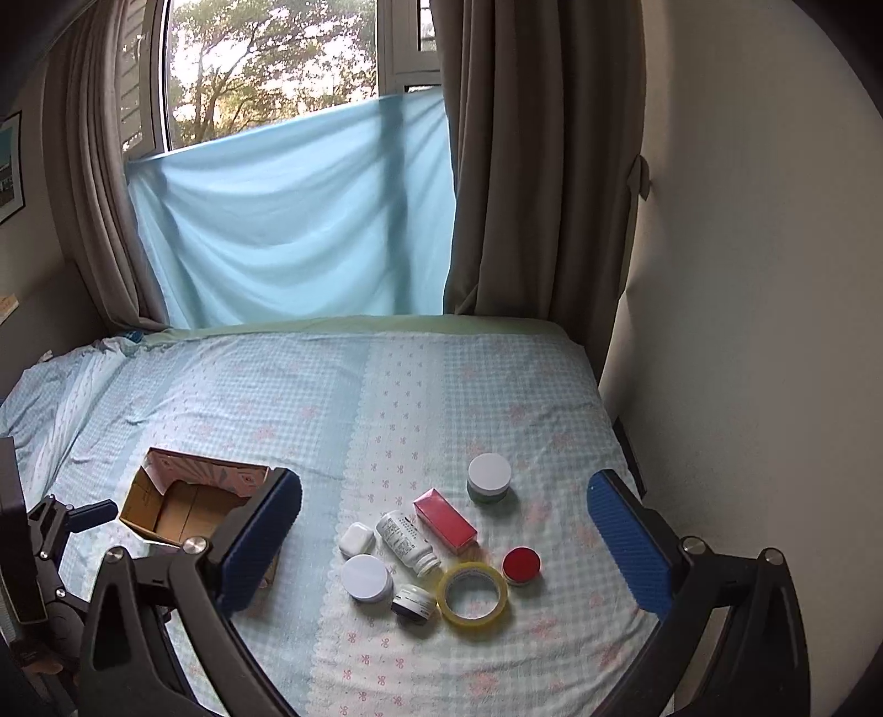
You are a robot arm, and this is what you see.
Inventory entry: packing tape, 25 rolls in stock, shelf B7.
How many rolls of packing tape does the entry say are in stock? The entry says 25 rolls are in stock.
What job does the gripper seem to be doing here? It seems to be getting ready to pick up the small items, perhaps to put them in the open box.
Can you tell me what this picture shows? Black gripper jaws with blue pads reach over a bed where small containers, a roll of tape and an open cardboard box are laid out in front of a curtained window.
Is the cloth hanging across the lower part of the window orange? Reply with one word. Blue.
What would you say the width of the object at pixel [489, 477] is (metres)? Number only. 0.064
